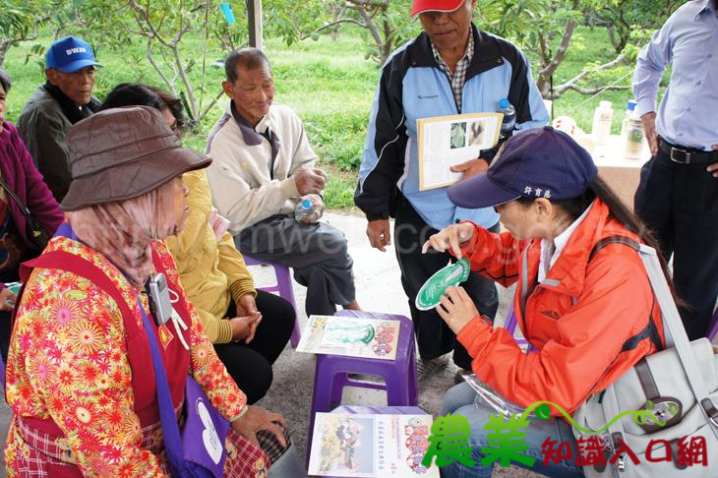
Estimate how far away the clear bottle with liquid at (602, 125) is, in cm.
370.9
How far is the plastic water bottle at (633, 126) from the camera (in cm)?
355.9
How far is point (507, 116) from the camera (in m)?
2.471
